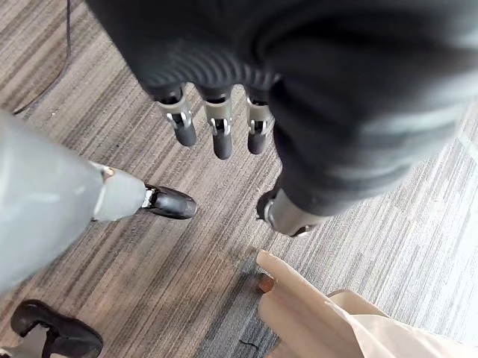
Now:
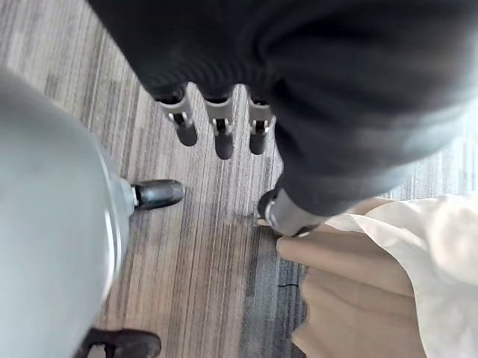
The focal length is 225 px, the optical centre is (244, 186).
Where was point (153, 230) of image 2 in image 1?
[150, 234]
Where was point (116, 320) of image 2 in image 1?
[71, 306]
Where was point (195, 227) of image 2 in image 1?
[189, 249]
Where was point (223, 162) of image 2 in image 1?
[242, 200]
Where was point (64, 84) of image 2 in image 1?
hidden
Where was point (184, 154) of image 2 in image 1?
[211, 178]
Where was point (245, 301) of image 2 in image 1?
[201, 342]
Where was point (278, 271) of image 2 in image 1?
[246, 326]
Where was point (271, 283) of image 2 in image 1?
[234, 335]
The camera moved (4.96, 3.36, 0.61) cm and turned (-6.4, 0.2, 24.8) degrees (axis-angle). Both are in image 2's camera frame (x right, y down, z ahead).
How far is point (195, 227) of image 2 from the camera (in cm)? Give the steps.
Match in image 1: (189, 249)
Lens distortion: small
Corrected for the turn = (189, 249) rotated by (6.4, -0.2, -24.8) degrees = (215, 240)
Shift in x = 215 − 195 = 20 px
Pixels from centre = 215 − 244 = -29 px
Depth = (focal length × move right − pixels from centre × move ahead) / shift = (225 × 4.96 − (-29) × 0.61) / 20 = (1116 − (-17.69)) / 20 = 1133.69 / 20 = 56.7 cm
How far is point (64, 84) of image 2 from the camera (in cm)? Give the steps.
Match in image 1: hidden, so can't triangulate
Estimated depth ≈ 48.0 cm
